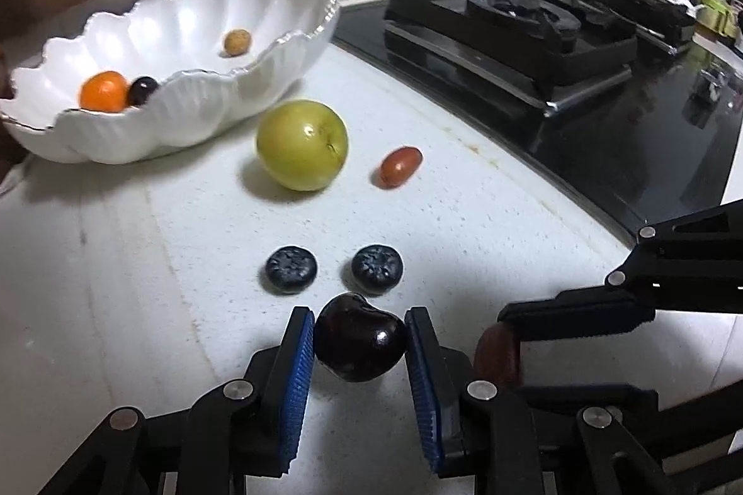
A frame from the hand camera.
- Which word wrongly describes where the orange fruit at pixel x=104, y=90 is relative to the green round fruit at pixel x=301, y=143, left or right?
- Right
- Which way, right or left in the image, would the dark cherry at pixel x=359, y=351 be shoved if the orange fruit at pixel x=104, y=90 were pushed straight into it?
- Right
